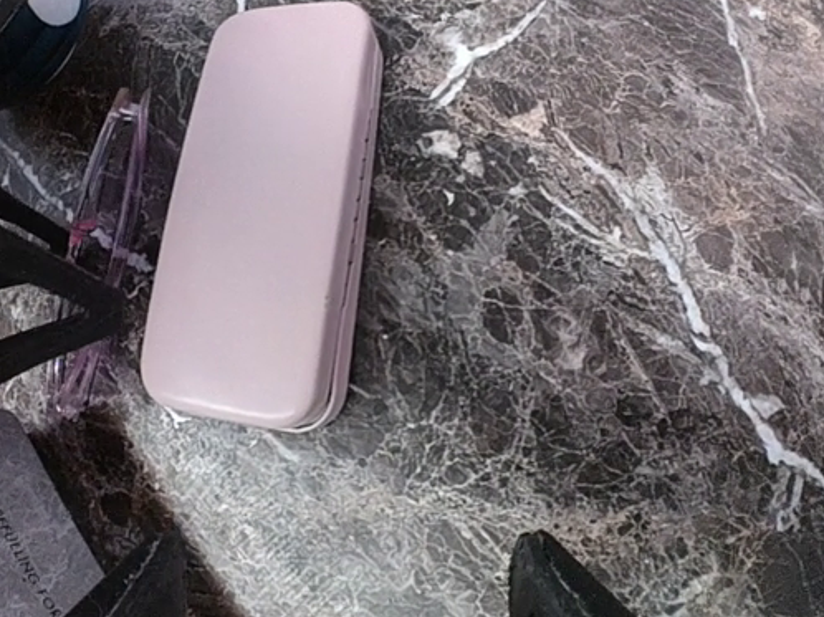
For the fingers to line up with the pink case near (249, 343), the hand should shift 3 cm left.
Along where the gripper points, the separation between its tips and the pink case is 9 cm.
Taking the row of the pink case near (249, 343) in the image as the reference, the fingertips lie below it.
